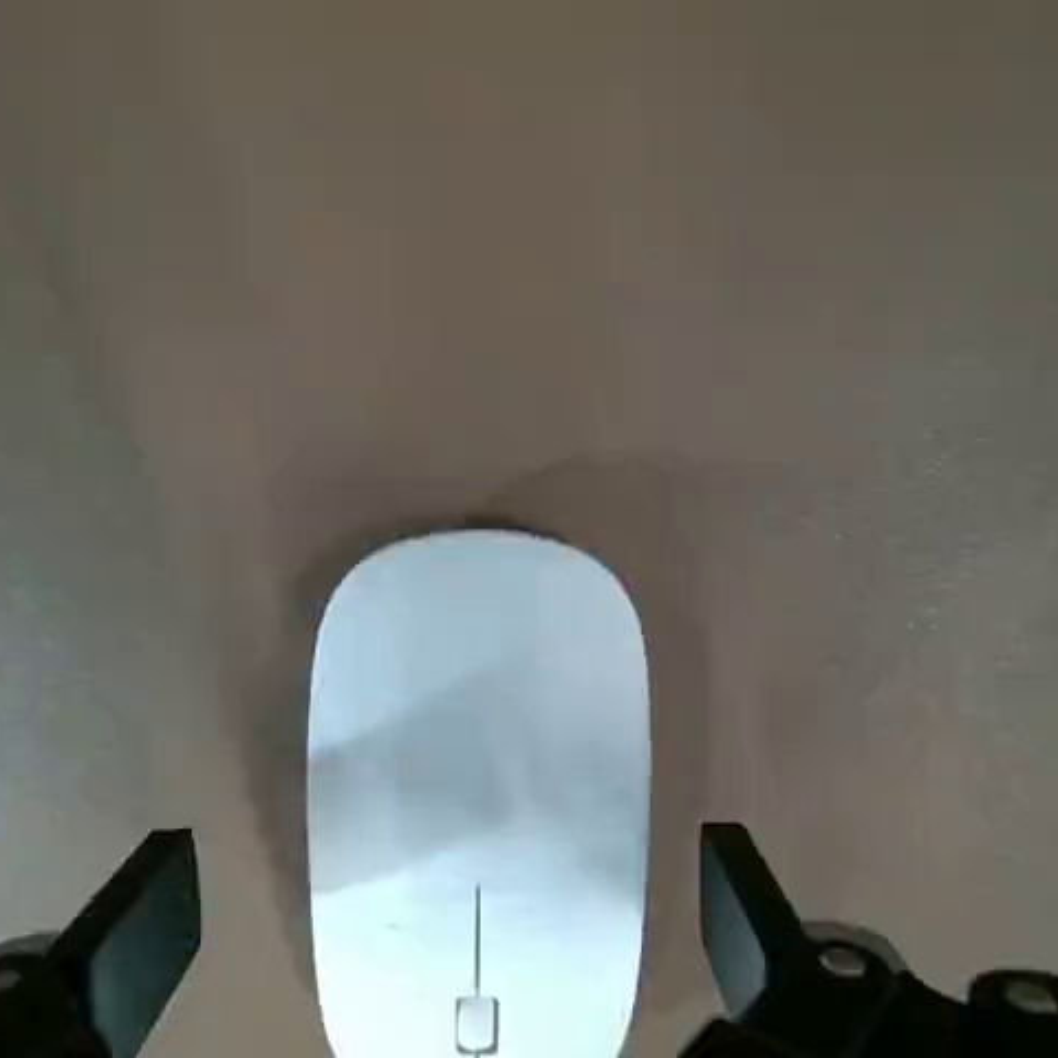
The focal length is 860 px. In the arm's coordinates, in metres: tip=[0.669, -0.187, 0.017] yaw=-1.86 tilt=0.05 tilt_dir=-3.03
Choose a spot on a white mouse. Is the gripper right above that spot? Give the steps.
White mouse: pixel (481, 774)
Going straight down, the gripper lands at: (456, 831)
Error right in the picture ≈ 0.004 m
Error up in the picture ≈ 0.017 m
Picture right, in the arm's axes = (cos(yaw), sin(yaw)) = (cos(-1.86), sin(-1.86)) = (-0.285, -0.958)
Picture up, in the arm's axes = (-sin(yaw), cos(yaw)) = (0.958, -0.285)
Move = error right × picture right + error up × picture up = 0.004 × (-0.285, -0.958) + 0.017 × (0.958, -0.285) = (0.015, -0.009) m
New position = tip + move = (0.669, -0.187) + (0.015, -0.009) = (0.684, -0.196) m
Distance to move = √(0.015² + (-0.009)²) = 0.017 m
Lined up (within 0.02 m)? 0.017 < 0.02, so yes
